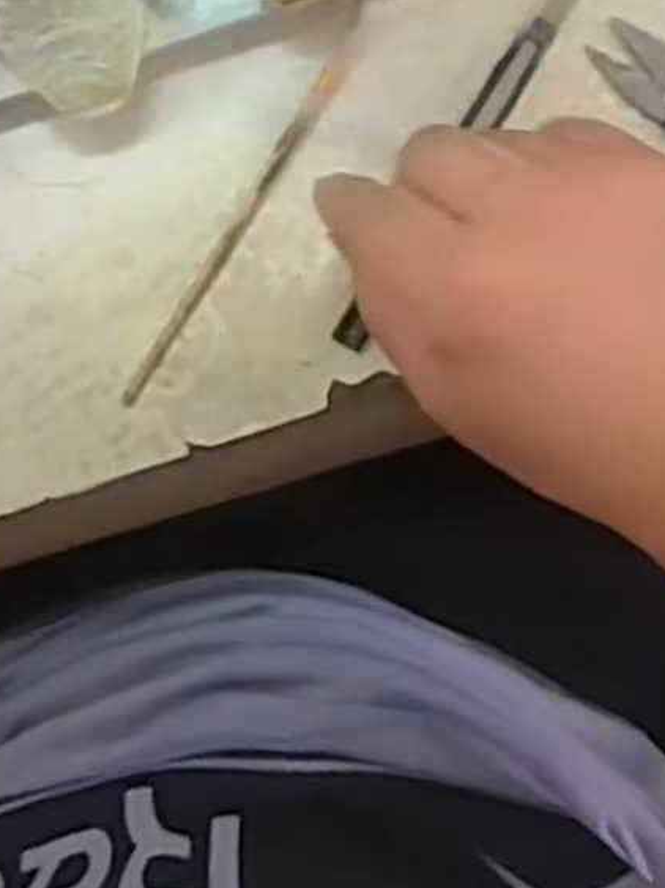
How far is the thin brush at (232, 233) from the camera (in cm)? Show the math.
Opposite edges: (360, 23), (128, 407)
Real span across the view ≈ 14.9 cm
Span in pixels = √((360 - 128)² + (407 - 23)²) = 449 px
Focal length ≈ 1260 px
Depth = focal length · real span / span in pixels = 1260 · 14.9 / 449 = 41.8 cm
